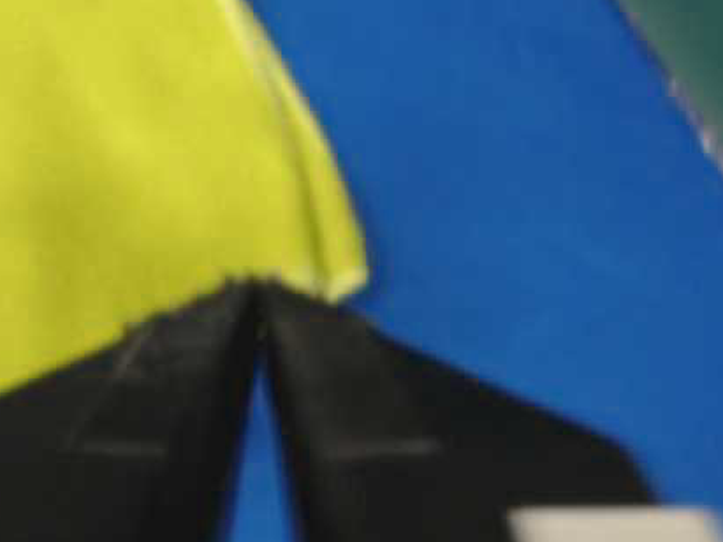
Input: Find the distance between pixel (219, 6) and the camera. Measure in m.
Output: 0.367 meters.
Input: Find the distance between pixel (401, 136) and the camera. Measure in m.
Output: 0.354 meters.
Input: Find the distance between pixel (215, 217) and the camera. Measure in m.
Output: 0.334 meters.
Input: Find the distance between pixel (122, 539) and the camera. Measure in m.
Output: 0.077 meters.
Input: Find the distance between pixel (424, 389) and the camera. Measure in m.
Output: 0.102 meters.
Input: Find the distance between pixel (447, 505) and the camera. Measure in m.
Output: 0.080 meters.
